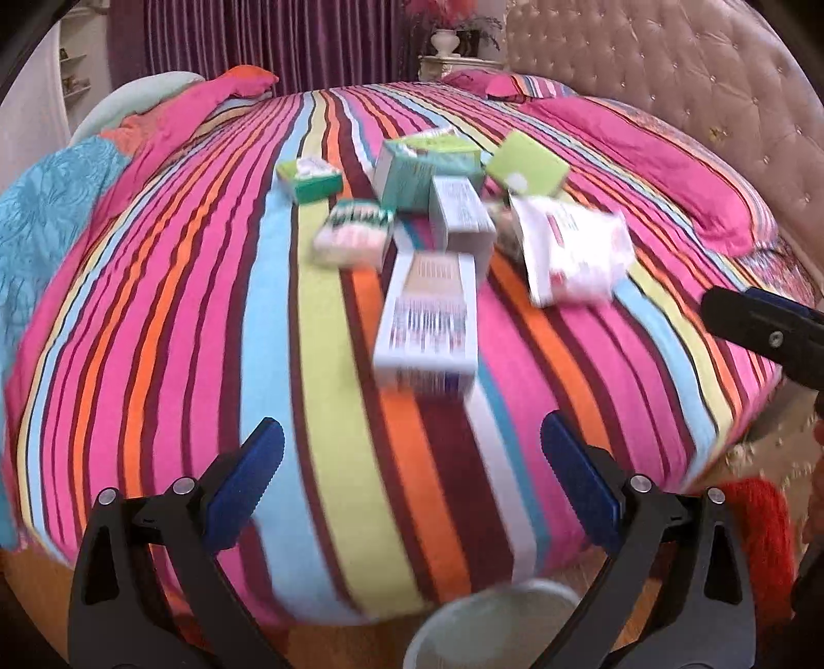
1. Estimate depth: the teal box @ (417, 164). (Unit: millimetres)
Looks like 217 mm.
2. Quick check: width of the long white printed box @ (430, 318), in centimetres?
4.6 cm
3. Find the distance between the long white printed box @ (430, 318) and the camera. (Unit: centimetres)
Close to 15.0 cm.
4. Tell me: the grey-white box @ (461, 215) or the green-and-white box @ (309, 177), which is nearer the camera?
Pretty sure it's the grey-white box.
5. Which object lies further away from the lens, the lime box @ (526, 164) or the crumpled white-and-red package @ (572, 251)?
Farther: the lime box
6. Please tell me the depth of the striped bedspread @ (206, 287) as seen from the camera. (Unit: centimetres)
20.9 cm or so.
